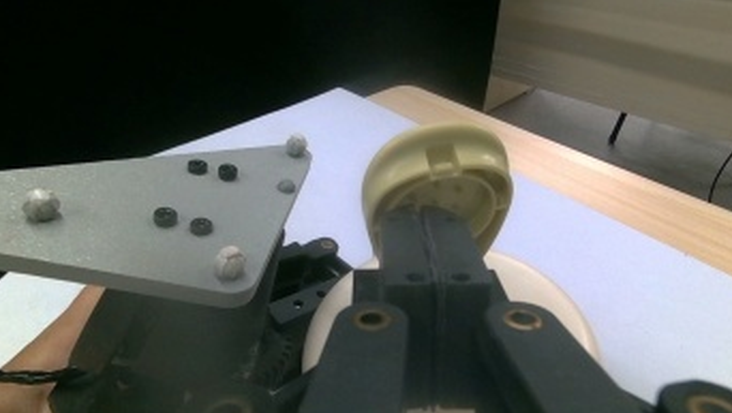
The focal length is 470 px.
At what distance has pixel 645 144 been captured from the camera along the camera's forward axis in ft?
5.183

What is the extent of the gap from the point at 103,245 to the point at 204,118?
76.9 cm

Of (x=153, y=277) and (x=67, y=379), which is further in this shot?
(x=67, y=379)

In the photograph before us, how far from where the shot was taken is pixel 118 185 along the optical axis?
9.8 cm

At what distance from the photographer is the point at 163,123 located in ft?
2.454

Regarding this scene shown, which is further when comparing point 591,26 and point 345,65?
point 591,26

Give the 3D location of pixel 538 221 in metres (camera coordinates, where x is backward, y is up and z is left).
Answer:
(-0.331, -0.011, -0.124)

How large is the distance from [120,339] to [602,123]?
1914 millimetres

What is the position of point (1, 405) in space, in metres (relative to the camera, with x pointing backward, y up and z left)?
(-0.127, -0.054, 0.100)

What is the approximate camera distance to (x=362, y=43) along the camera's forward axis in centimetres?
96.6

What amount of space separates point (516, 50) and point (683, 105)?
1.725 feet

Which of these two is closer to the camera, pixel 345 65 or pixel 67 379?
pixel 67 379

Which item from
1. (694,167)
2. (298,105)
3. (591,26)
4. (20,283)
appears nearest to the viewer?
(20,283)

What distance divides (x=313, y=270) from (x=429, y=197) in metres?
0.085

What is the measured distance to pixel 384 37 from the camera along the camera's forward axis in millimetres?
1003

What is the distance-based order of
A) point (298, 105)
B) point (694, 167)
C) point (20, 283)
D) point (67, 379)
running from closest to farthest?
point (67, 379)
point (20, 283)
point (298, 105)
point (694, 167)

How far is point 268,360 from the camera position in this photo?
134 mm

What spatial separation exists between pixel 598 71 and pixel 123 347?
4.938 feet

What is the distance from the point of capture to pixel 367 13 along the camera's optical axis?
3.101 feet

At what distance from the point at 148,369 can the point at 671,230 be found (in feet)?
1.208

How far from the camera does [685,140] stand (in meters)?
1.576

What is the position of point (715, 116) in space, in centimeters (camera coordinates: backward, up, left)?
(-116.8, 23.0, -89.7)

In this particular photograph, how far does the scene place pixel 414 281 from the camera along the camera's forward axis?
0.080 meters
